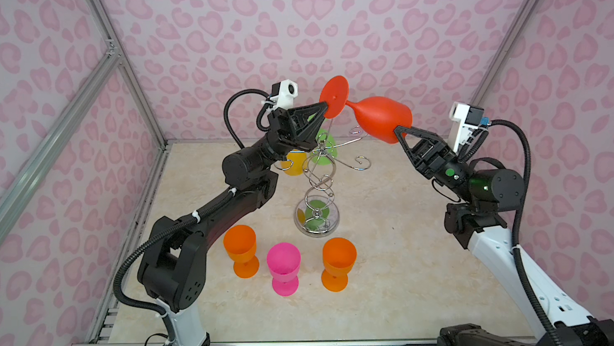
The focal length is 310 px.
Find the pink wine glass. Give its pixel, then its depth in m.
(285, 269), 0.730 m
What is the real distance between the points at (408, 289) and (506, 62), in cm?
75.8
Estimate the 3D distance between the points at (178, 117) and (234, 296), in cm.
68.8
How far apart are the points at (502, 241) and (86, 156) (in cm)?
99.3
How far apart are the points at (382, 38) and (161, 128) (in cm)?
86.7
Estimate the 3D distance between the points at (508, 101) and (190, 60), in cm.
103.0
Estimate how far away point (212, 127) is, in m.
1.21
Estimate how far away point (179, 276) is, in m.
0.47
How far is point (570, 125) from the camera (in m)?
0.77
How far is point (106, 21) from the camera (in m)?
0.87
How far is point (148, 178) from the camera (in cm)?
117.5
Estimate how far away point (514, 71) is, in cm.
95.6
